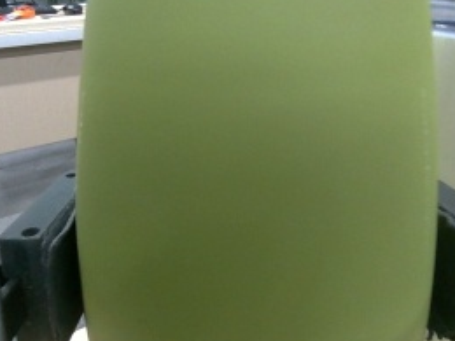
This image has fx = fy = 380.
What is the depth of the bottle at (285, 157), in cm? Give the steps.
True size ≈ 5.9 cm
Edges: (77, 157), (436, 157)
Size in pixels = 436 - 77 = 359 px
Depth = focal length · true size / size in pixels = 380 · 5.9 / 359 = 6.2 cm
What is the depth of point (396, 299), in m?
0.064
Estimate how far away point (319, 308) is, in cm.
6.3
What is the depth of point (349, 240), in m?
0.060
